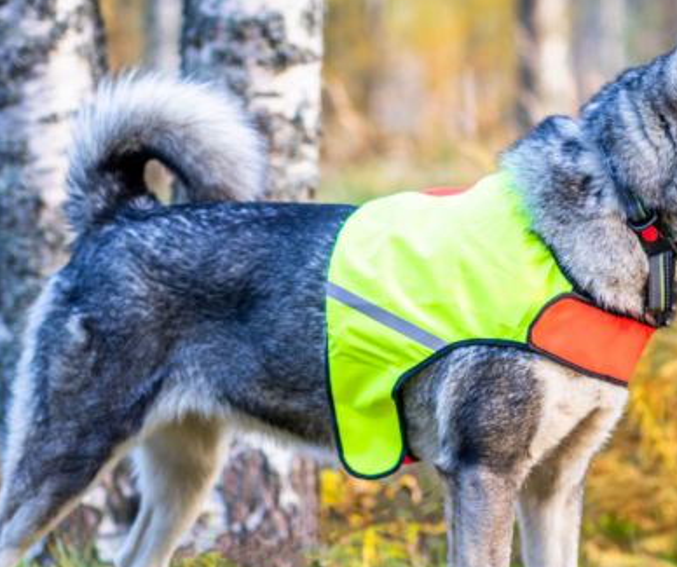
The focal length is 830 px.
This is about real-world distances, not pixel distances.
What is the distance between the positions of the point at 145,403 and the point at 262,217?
30.1 inches

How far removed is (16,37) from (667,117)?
2.60 m

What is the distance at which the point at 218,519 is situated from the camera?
11.7ft

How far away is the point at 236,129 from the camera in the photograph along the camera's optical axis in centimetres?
311

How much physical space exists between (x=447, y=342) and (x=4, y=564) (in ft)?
5.72

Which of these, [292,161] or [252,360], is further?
[292,161]

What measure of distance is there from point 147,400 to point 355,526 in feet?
4.14

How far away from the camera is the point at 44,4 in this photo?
355 cm

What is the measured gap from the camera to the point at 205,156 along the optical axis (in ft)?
10.3

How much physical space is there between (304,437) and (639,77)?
64.4 inches

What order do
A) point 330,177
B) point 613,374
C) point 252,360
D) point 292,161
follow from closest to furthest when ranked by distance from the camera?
1. point 613,374
2. point 252,360
3. point 292,161
4. point 330,177

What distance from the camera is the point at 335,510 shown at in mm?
3800

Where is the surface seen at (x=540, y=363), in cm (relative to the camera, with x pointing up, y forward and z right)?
(-23, 238, 59)

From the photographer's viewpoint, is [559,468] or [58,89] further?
[58,89]

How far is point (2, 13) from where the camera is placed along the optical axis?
3.53 m

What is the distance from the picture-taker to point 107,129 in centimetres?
311

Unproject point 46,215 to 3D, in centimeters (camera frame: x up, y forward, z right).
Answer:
(29, 363, -124)

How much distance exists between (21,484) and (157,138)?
132cm

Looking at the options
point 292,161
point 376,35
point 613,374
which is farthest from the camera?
point 376,35

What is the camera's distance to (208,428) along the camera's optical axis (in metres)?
3.29

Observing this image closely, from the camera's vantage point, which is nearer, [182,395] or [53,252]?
[182,395]

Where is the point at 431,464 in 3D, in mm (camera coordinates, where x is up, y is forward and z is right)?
(-597, 2705, 307)

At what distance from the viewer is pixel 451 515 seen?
2564 mm
